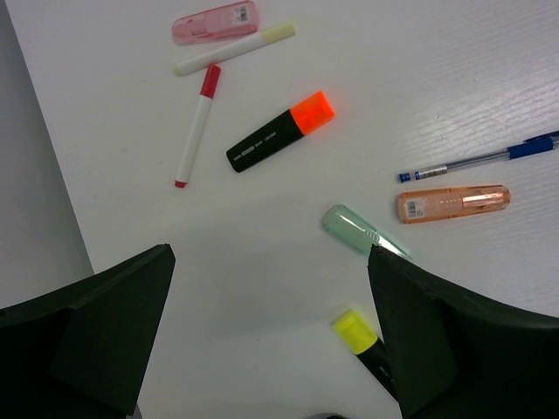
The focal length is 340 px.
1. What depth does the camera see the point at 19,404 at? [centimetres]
6.8
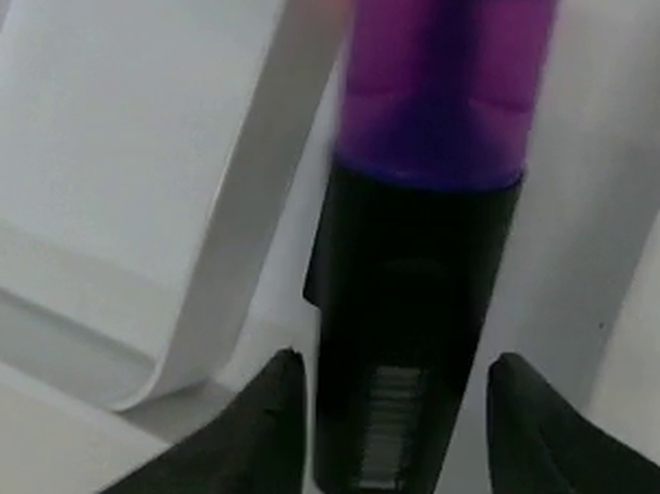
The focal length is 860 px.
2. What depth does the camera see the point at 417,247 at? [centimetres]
14.2
